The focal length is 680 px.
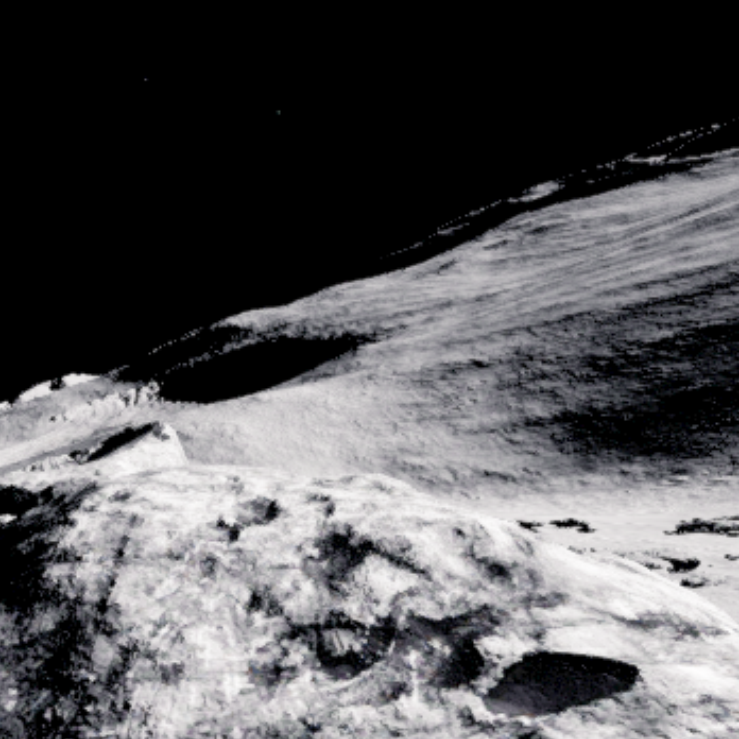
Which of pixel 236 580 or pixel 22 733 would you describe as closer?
pixel 22 733

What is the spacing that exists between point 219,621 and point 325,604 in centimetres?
93

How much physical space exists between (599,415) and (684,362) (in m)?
13.0

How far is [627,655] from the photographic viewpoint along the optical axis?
5.27 m

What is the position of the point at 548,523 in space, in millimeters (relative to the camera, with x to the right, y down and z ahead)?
(7619, 6877, 31386)

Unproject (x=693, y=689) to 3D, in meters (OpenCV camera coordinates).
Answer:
(1.99, 2.03, 4.63)

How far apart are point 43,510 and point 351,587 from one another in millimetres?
4370

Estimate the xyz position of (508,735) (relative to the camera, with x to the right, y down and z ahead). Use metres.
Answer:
(0.81, 2.26, 4.35)

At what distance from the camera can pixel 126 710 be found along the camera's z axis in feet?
15.1

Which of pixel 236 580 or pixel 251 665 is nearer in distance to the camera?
pixel 251 665

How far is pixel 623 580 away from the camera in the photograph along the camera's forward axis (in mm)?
7247

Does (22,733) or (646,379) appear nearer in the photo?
(22,733)

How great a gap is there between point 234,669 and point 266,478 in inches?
154

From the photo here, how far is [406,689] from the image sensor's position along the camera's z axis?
5080 mm

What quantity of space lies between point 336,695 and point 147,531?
2705 mm

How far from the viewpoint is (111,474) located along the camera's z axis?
45681 millimetres

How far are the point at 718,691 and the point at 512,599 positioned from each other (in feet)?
6.33

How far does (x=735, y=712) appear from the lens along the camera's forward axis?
14.5 feet

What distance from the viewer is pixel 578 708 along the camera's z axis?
4.66 metres

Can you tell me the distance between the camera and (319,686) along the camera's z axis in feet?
16.6

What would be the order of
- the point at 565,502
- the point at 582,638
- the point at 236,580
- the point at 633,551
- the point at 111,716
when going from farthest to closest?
the point at 565,502, the point at 633,551, the point at 236,580, the point at 582,638, the point at 111,716

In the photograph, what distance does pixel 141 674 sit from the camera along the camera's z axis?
16.3 ft

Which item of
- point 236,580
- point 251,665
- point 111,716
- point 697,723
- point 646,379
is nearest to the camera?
point 697,723
